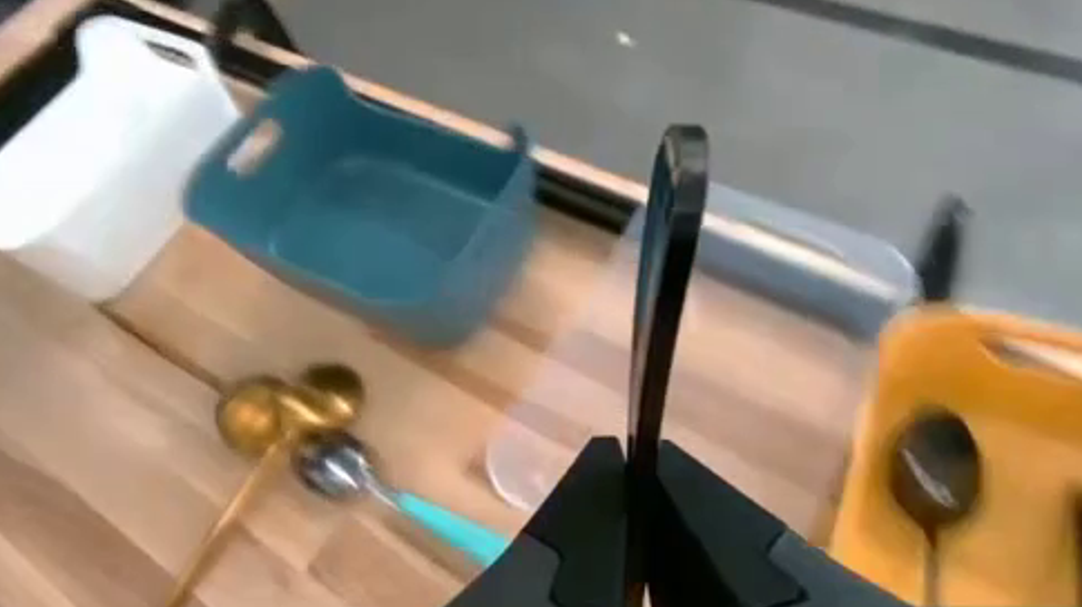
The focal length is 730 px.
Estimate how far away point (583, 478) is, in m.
0.089
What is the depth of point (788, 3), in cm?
180.1
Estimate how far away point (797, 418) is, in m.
0.400
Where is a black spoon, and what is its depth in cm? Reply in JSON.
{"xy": [938, 451], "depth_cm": 34.1}
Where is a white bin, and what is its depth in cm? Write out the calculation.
Location: (90, 199)
Endpoints: (0, 249), (202, 47)
Span in the image = √((202 − 0)² + (249 − 47)²) = 286 px
Actual span ≈ 19.5 cm
Depth = focal length × actual span / span in the image = 730 × 19.5 / 286 = 49.8 cm
